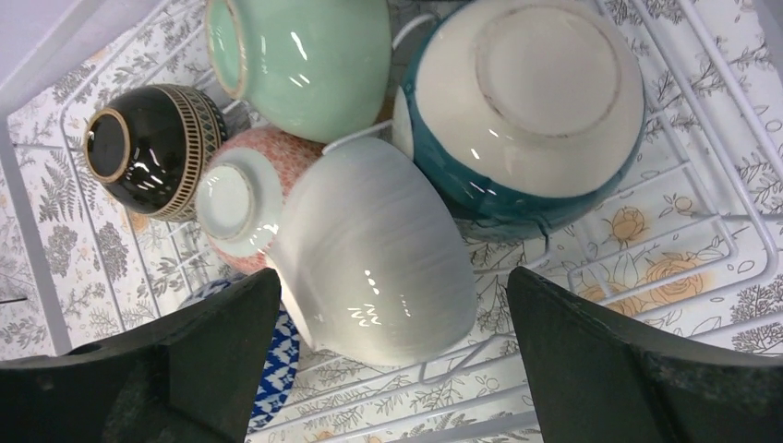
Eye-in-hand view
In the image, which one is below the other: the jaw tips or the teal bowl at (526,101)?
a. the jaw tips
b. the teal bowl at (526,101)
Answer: a
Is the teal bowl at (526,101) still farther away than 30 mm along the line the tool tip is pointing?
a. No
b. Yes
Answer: b
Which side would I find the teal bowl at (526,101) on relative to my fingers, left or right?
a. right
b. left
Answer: a
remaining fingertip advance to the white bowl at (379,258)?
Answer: 0.9 cm
